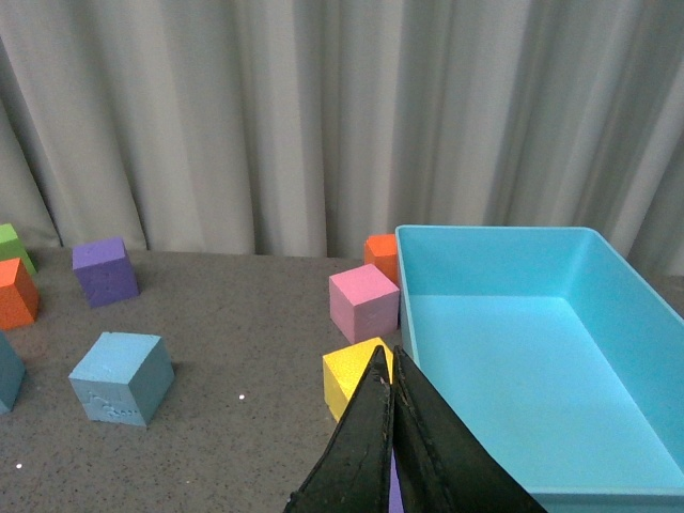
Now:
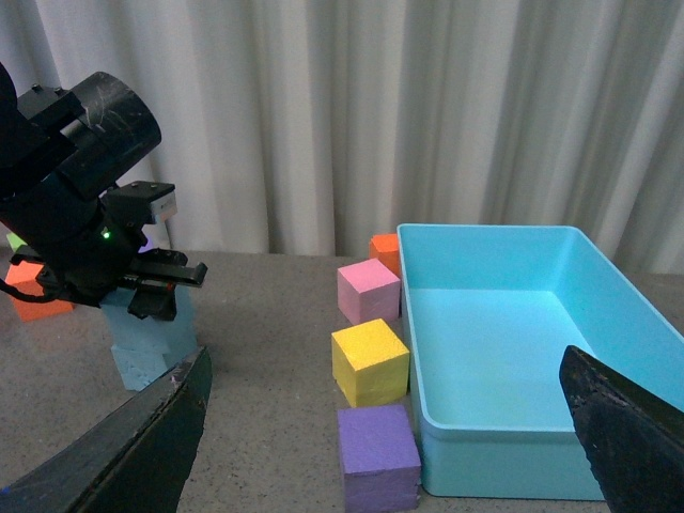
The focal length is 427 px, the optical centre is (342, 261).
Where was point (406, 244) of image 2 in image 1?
[405, 247]
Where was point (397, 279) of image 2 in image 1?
[395, 288]
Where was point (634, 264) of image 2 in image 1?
[647, 264]
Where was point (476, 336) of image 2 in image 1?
[483, 350]
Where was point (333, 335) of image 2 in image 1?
[325, 357]
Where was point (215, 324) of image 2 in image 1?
[193, 338]
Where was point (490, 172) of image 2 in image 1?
[496, 167]
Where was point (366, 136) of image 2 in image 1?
[360, 126]
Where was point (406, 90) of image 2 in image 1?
[405, 75]
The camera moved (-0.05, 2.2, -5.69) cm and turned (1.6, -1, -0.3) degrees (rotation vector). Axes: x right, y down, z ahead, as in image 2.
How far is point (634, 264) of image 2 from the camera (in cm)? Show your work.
In image 1: (647, 264)
Lens distortion: small
Without the rotation = (647, 264) rotated by (-1.6, 1, 0.3) degrees = (659, 278)
Shift in x = 659 - 634 = 25 px
Pixels from centre = 659 - 342 = 317 px
Depth = (focal length * move right - pixels from centre * move ahead) / shift = (427 * (-0.05) - 317 * (-5.69)) / 25 = (-21.35 - (-1803.73)) / 25 = 1782.38 / 25 = 71.3 cm
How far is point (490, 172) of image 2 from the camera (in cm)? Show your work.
In image 1: (496, 167)
Lens distortion: small
Without the rotation = (496, 167) rotated by (-1.6, 1, 0.3) degrees = (504, 180)
Shift in x = 504 - 490 = 14 px
Pixels from centre = 504 - 342 = 162 px
Depth = (focal length * move right - pixels from centre * move ahead) / shift = (427 * (-0.05) - 162 * (-5.69)) / 14 = (-21.35 - (-921.78)) / 14 = 900.43 / 14 = 64.3 cm
